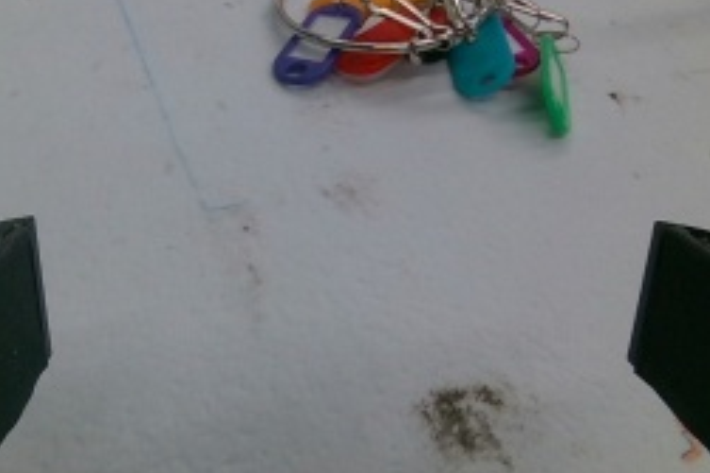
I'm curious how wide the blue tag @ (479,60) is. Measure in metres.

0.026

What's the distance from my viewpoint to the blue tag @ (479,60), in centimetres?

22.8

